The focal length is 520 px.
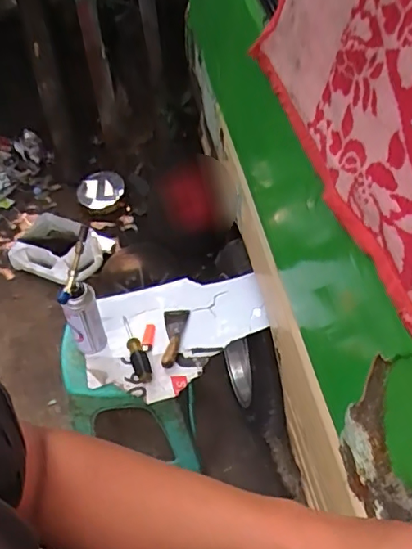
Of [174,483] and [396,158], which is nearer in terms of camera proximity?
[174,483]

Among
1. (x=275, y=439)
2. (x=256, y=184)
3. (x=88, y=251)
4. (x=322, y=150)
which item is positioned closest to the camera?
(x=322, y=150)

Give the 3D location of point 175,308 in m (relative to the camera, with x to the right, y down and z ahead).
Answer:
(-0.066, 0.074, 1.142)

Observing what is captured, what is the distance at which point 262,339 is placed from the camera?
1.069 m

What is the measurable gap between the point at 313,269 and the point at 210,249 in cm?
55.3

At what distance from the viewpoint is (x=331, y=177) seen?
62.9 cm

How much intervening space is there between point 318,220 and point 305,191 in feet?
0.338

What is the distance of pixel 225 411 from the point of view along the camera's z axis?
4.667 ft

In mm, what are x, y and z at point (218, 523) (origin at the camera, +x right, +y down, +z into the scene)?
(9, 174, 355)

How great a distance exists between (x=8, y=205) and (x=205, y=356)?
1217mm

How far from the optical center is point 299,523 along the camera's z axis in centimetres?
35.3

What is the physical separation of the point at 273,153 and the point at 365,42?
1.154m

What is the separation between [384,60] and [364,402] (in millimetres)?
395

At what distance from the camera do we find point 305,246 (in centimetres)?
171.8

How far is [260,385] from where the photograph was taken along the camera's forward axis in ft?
3.724

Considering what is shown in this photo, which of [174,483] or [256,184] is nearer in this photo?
[174,483]

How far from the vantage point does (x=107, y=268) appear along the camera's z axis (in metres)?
1.736

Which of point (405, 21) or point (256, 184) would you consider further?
point (256, 184)

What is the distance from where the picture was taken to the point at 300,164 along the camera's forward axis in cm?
165.3

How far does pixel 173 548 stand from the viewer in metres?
0.356

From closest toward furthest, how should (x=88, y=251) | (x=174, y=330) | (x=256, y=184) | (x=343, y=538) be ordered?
(x=343, y=538)
(x=174, y=330)
(x=88, y=251)
(x=256, y=184)

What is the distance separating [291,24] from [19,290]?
1287 millimetres

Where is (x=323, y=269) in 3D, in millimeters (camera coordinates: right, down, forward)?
(263, -10, 1166)
